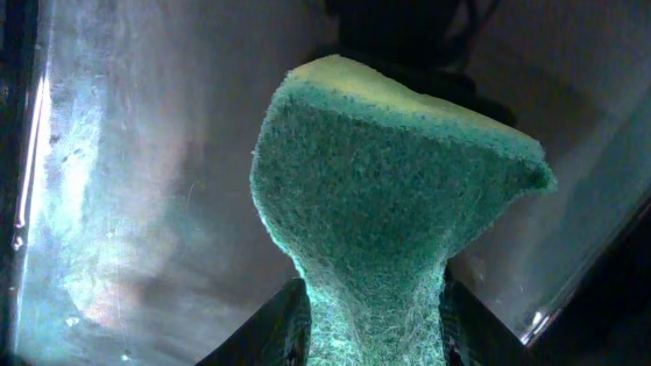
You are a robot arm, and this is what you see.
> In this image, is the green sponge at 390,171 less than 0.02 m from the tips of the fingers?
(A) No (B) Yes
(A) No
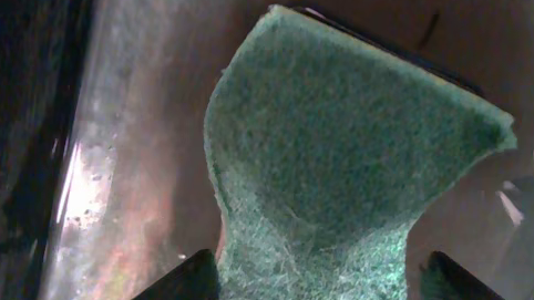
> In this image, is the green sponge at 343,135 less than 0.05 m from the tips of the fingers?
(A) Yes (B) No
(A) Yes
